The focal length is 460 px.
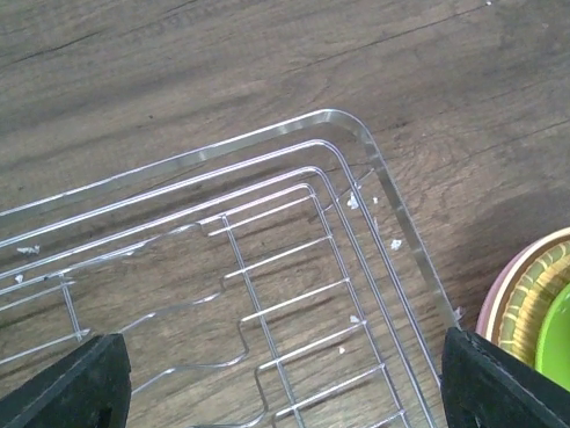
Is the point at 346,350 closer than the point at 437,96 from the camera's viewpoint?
Yes

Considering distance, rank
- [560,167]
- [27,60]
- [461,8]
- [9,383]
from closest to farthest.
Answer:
1. [9,383]
2. [27,60]
3. [560,167]
4. [461,8]

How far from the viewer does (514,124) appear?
1.217ft

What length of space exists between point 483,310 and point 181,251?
20.8cm

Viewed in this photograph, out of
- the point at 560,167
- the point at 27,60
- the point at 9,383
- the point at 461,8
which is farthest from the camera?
the point at 461,8

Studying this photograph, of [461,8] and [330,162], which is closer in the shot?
[330,162]

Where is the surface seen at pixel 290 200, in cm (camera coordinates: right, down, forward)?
(0.4, -1.1, 33.8)

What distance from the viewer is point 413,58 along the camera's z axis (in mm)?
375

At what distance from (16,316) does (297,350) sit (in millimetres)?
189

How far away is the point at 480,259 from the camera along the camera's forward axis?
34.3 cm

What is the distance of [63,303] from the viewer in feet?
1.009

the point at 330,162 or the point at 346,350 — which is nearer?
the point at 346,350

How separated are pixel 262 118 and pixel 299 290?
133 mm

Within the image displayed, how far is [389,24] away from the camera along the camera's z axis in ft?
1.247

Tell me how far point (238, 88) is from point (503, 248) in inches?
9.41

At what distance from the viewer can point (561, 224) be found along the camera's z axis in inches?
14.02

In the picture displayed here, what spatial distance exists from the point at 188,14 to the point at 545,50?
1.015 ft

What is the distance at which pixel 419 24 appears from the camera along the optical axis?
383 millimetres

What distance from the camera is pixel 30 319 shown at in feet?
0.995

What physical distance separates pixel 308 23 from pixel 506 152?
194 mm

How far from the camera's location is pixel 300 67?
36.3cm

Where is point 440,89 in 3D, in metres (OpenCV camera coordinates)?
(0.129, -0.103, 0.371)

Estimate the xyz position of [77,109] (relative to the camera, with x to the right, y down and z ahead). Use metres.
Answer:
(-0.157, -0.079, 0.337)
